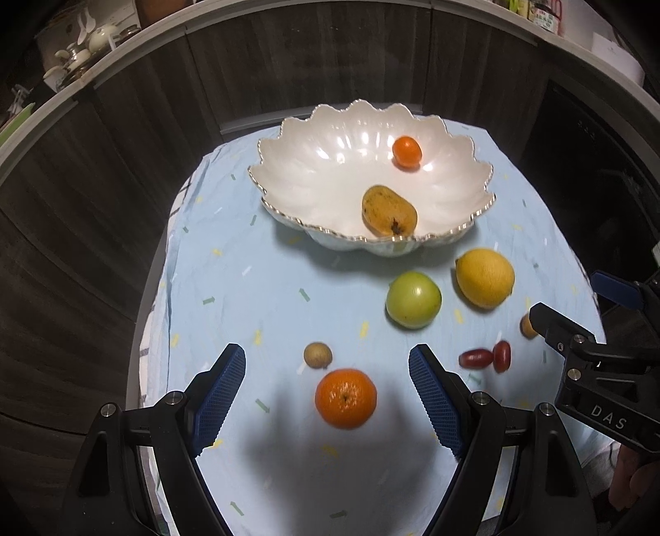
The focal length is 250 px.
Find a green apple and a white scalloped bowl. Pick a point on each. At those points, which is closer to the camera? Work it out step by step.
Green apple: at (413, 300), depth ~ 19.4 cm
White scalloped bowl: at (330, 173), depth ~ 32.9 cm
Compare the depths: 19.4 < 32.9
Answer: green apple
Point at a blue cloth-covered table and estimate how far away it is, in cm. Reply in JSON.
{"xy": [231, 289], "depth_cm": 25.4}
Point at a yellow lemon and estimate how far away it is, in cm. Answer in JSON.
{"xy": [485, 277], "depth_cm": 19.4}
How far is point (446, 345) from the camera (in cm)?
21.0
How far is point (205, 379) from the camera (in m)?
0.081
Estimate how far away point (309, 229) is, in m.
0.204
